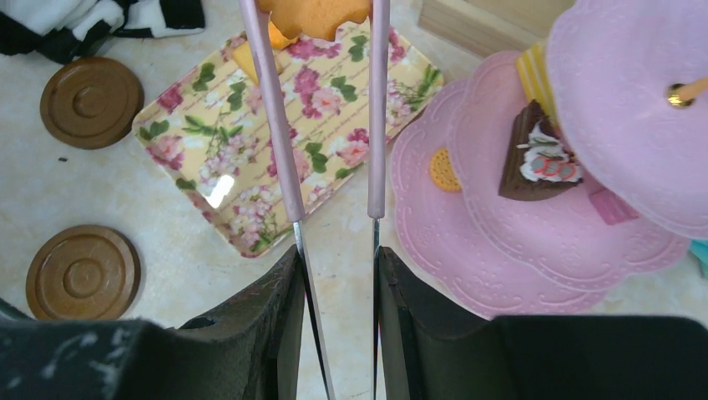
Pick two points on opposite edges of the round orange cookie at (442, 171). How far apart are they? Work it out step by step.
True size ~ 4.4 cm
Endpoints: (435, 152), (449, 191)
Apparent size = sqrt((449 - 435)**2 + (191 - 152)**2) = 41 px
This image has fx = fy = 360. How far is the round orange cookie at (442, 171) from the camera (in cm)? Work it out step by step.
Distance = focal length * true size / apparent size = 360 * 4.4 / 41 = 38.6 cm
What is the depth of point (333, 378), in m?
0.35
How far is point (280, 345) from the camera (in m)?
0.09
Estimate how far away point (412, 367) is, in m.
0.07
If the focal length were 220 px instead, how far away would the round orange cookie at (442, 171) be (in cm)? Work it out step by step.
Distance = focal length * true size / apparent size = 220 * 4.4 / 41 = 23.6 cm
